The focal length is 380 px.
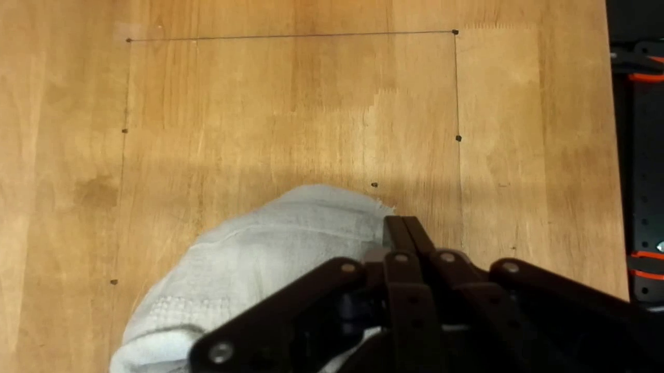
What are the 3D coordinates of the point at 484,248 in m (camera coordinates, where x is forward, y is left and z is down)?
(0.334, -0.132, 0.053)

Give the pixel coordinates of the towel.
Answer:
(249,259)

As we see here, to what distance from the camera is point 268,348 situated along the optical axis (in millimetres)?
87

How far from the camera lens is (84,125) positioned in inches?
13.64

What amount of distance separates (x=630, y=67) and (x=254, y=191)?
1.496ft

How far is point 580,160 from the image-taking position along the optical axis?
0.342 m

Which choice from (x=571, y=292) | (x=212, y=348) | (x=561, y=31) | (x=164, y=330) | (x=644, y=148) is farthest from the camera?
(x=644, y=148)

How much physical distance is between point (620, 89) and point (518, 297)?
473mm

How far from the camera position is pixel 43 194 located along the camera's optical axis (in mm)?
339

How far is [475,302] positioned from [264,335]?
0.053m

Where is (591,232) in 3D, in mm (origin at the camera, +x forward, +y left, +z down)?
(335, -227, 39)

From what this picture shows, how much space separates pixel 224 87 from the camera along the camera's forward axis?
350mm

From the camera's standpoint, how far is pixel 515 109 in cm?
34.8

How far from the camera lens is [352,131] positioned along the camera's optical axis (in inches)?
13.61

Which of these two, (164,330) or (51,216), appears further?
(51,216)

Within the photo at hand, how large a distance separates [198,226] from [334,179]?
0.127 m

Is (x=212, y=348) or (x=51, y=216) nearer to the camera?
(x=212, y=348)

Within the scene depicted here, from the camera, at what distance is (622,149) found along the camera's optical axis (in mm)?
453
